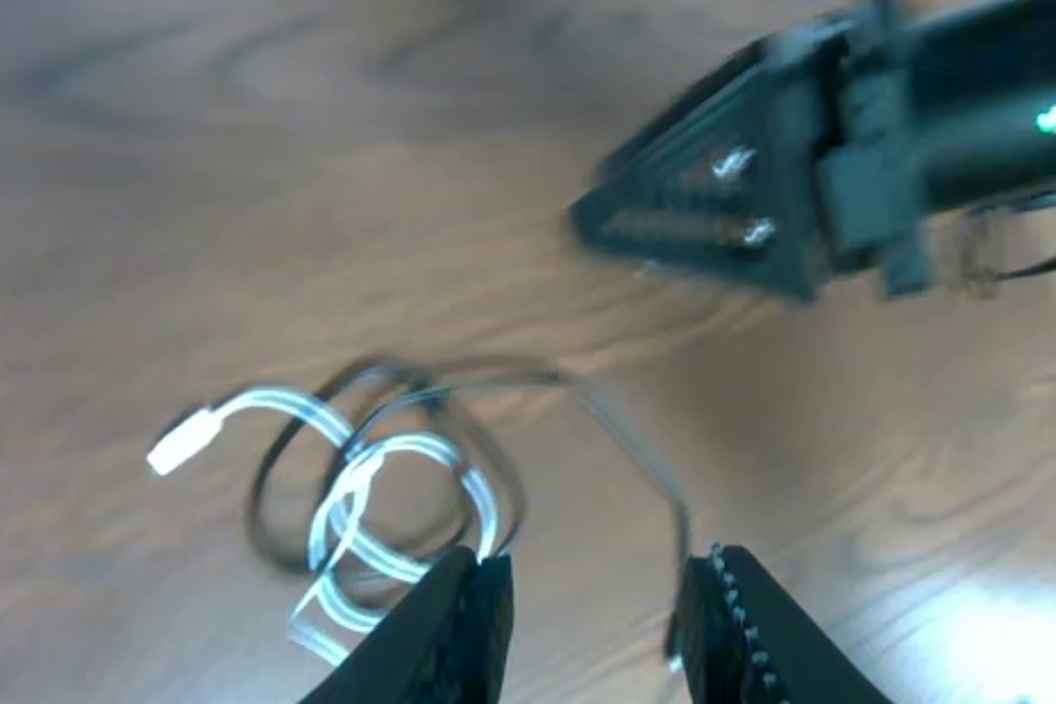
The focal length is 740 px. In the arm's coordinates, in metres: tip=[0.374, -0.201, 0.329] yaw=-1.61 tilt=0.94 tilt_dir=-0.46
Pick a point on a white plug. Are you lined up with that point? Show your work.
White plug: at (189, 439)
Going straight down, the gripper lands at: (262, 605)
Offset right in the picture ≈ -0.048 m
Offset up in the picture ≈ 0.079 m
Picture right, in the arm's axes = (cos(yaw), sin(yaw)) = (cos(-1.61), sin(-1.61)) = (-0.039, -0.999)
Picture up, in the arm's axes = (-sin(yaw), cos(yaw)) = (0.999, -0.039)
Move = offset right × picture right + offset up × picture up = -0.048 × (-0.039, -0.999) + 0.079 × (0.999, -0.039) = (0.081, 0.045) m
Goal = tip + move = (0.374, -0.201) + (0.081, 0.045) = (0.455, -0.156) m
Length of the move = √(0.081² + 0.045²) = 0.093 m
Lined up (within 0.02 m)? 0.093 ≥ 0.02, so no
